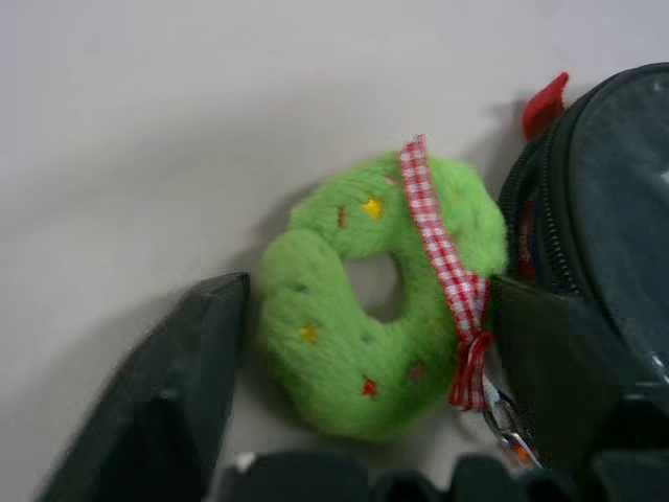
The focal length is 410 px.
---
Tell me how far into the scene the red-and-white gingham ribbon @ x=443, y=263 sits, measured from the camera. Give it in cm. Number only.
9.9
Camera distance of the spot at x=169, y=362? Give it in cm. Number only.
6.4
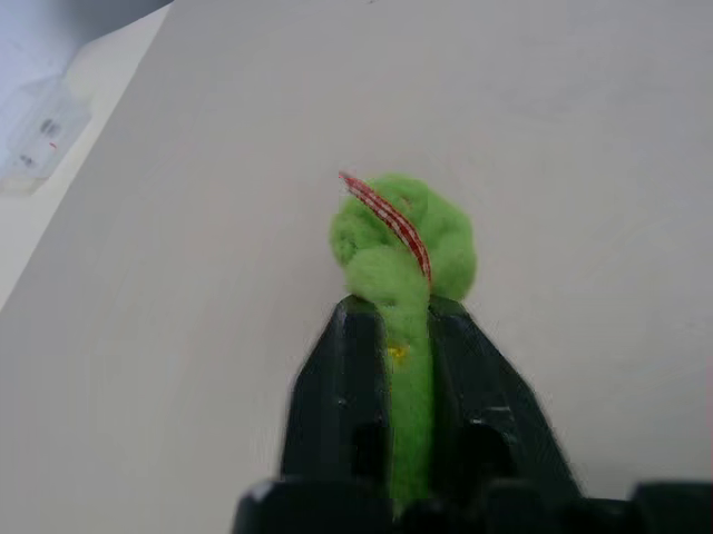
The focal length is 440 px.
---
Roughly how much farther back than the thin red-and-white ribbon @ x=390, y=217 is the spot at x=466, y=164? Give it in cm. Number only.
10.6
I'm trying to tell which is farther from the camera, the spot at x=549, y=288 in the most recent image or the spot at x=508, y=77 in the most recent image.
spot at x=508, y=77 in the most recent image
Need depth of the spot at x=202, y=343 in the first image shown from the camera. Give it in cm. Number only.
6.8
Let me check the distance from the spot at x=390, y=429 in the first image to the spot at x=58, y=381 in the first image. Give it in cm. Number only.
7.3
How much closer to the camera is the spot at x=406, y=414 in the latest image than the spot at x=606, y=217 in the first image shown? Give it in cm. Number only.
3.6
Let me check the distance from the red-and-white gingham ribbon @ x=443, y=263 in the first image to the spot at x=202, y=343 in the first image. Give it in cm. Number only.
5.8
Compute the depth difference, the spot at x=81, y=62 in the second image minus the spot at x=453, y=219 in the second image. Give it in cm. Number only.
54.4
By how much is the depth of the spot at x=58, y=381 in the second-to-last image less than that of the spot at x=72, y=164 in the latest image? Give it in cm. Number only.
39.8
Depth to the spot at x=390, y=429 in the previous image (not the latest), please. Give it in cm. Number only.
9.1
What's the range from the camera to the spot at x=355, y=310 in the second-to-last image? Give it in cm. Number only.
9.3
